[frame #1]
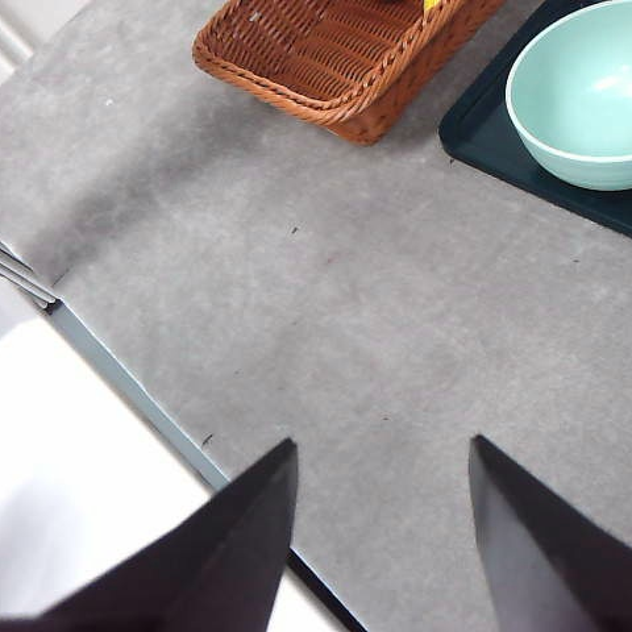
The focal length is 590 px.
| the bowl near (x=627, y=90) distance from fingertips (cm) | 34.1 |
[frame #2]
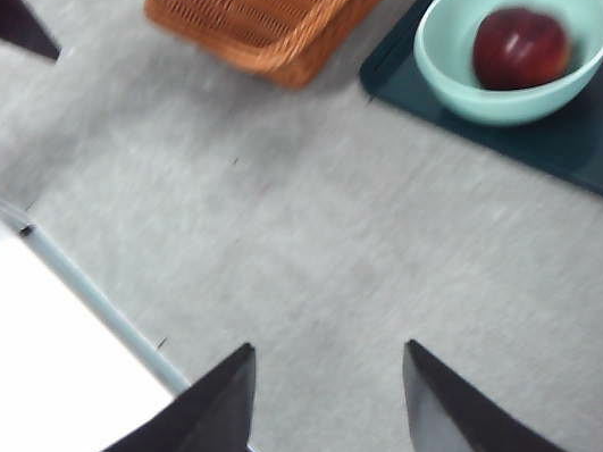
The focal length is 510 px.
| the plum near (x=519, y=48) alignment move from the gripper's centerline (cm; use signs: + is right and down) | [11.9, -6.5] |
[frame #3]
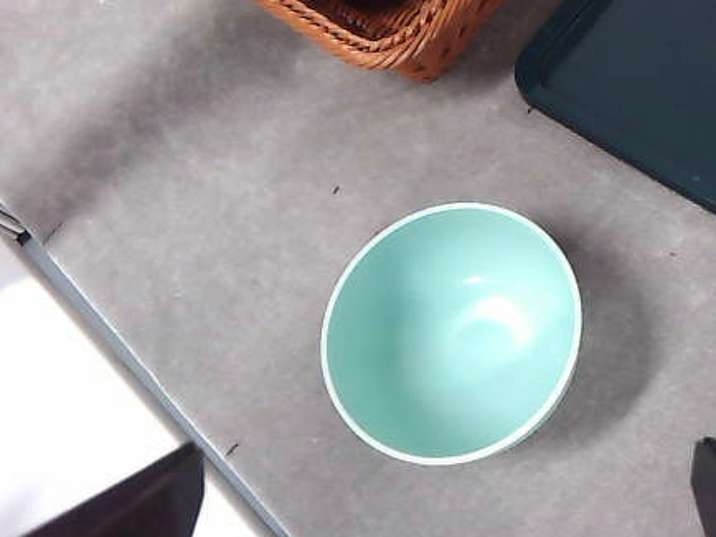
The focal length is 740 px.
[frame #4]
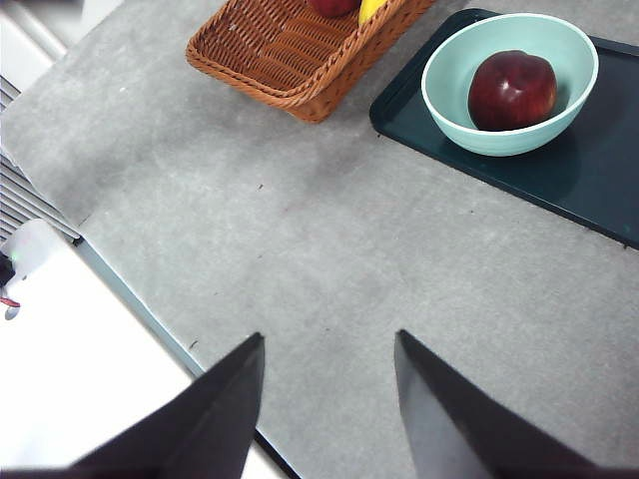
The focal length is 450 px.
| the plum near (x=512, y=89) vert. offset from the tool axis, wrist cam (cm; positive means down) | -5.4 |
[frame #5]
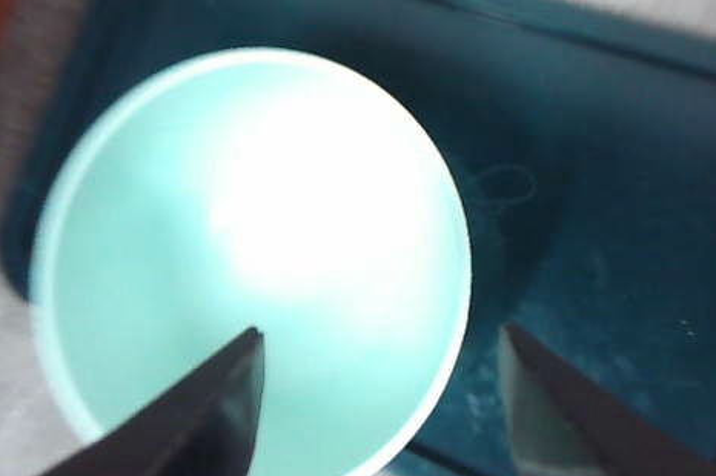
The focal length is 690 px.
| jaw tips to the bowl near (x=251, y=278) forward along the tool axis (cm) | 10.7 |
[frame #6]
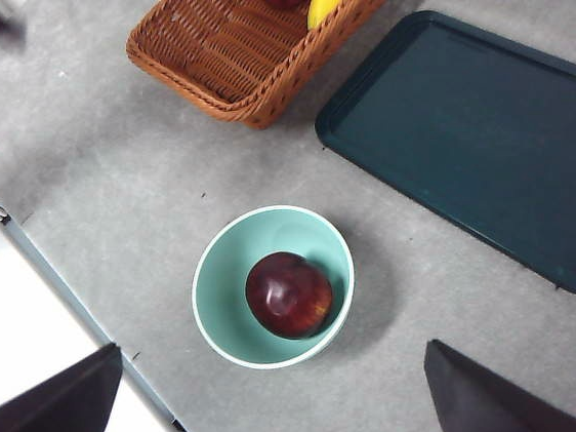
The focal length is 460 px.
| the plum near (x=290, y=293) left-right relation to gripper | right |
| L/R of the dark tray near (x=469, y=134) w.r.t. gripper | right |
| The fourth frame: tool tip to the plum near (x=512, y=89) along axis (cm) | 23.6 |
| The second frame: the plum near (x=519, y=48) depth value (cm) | 32.0 |
